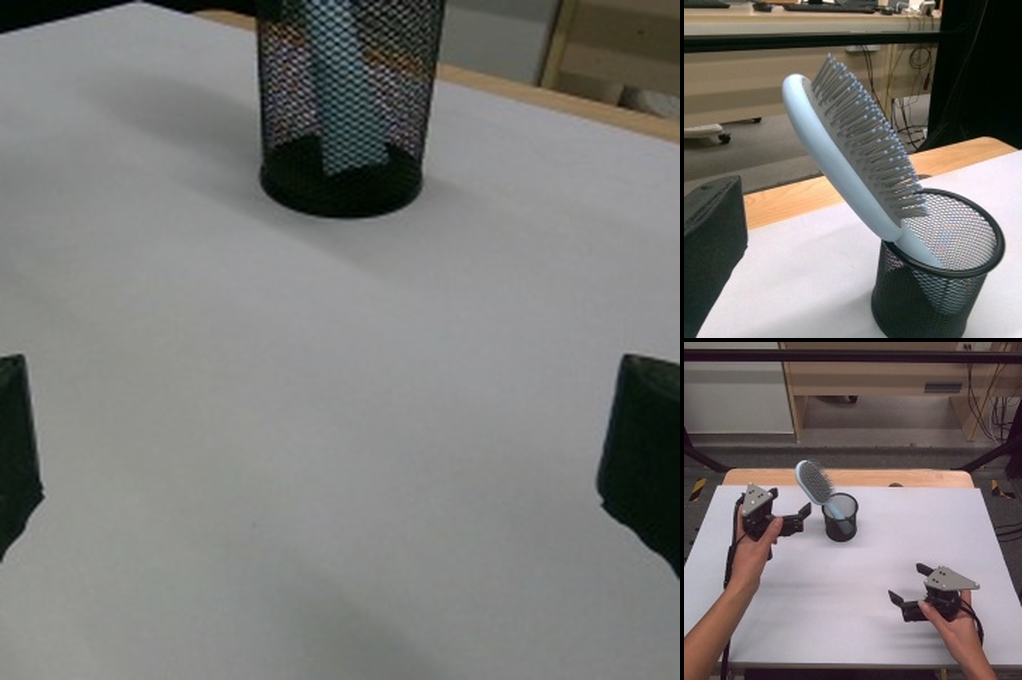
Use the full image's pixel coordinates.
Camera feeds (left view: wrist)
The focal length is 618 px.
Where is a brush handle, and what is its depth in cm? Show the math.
Pixel: (341, 86)
Endpoints: (317, 88), (367, 82)
Apparent size = √((367 - 317)² + (88 - 82)²) = 50 px
Real size ≈ 2.1 cm
Depth = focal length × real size / apparent size = 618 × 2.1 / 50 = 26.0 cm
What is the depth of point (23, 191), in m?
0.314
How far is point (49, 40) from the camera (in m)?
0.517
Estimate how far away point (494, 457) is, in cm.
18.3
